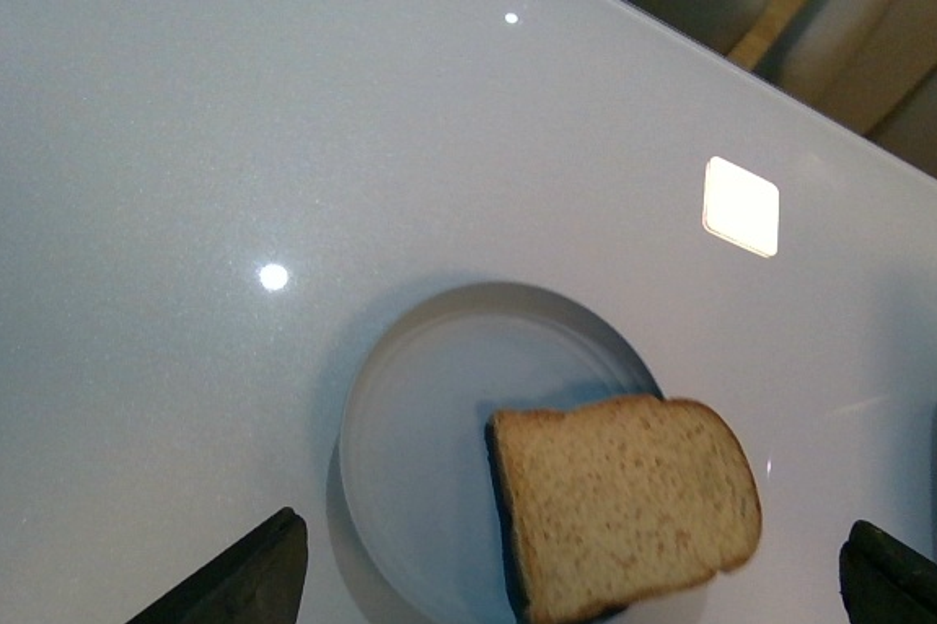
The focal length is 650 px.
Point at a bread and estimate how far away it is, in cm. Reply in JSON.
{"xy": [629, 496], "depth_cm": 34.8}
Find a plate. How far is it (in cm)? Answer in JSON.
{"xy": [488, 346], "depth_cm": 38.0}
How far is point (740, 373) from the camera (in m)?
0.459
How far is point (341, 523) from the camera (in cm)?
32.0
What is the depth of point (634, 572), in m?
0.331
